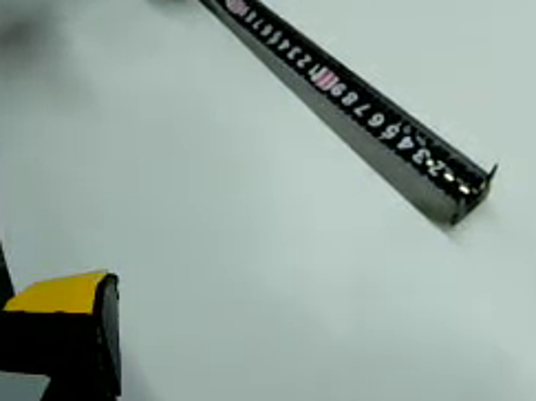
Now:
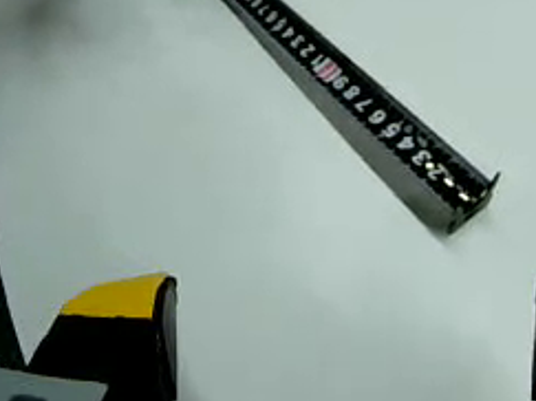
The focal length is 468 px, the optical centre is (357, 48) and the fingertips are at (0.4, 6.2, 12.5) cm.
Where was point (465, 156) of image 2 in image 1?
[463, 152]
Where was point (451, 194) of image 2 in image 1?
[452, 188]
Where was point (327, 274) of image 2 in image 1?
[325, 275]
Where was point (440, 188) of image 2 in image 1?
[441, 183]
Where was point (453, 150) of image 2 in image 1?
[451, 147]
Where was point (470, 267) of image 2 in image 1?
[476, 260]
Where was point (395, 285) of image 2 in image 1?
[406, 279]
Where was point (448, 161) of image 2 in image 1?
[448, 158]
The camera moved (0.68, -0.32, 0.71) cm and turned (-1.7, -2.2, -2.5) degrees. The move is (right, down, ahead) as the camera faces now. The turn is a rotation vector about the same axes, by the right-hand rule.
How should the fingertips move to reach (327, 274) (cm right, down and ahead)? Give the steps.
Match in image 1: (325, 275)
Lens distortion: large, but it mostly cancels out here
With the camera's turn undone = (325, 275) rotated by (1.7, 2.2, 2.5) degrees = (334, 256)
Parallax in y = 256 − 274 = -18 px
Pixels from centre = 256 − 48 = 208 px
Depth = (focal length × move down − pixels from centre × move ahead) / parallax = (468 × (-0.32) − 208 × 0.71) / (-18) = (-149.76 − 147.68) / (-18) = -297.44 / (-18) = 16.5 cm
Right of the camera ≈ -1.2 cm
Down from the camera ≈ 8.7 cm
From the fingertips = (right, down, depth) − fingertips = (-1.2, 8.7, 16.5) − (0.4, 6.2, 12.5) = (-1.6, 2.5, 4.0) cm
Is that point where the fingertips would close? no
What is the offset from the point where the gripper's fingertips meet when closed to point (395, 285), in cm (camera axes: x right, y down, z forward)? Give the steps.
Match in image 1: (406, 279)
Lens distortion: large, but it mostly cancels out here
With the camera's turn undone = (406, 279) rotated by (1.7, 2.2, 2.5) degrees = (414, 265)
Parallax in y = 265 − 285 = -20 px
Pixels from centre = 265 − 48 = 217 px
Depth = (focal length × move down − pixels from centre × move ahead) / parallax = (468 × (-0.32) − 217 × 0.71) / (-20) = (-149.76 − 154.07) / (-20) = -303.83 / (-20) = 15.2 cm
Right of the camera ≈ 1.4 cm
Down from the camera ≈ 8.5 cm
From the fingertips = (right, down, depth) − fingertips = (1.4, 8.5, 15.2) − (0.4, 6.2, 12.5) = (1.0, 2.3, 2.7) cm
Is that point where the fingertips would close? no
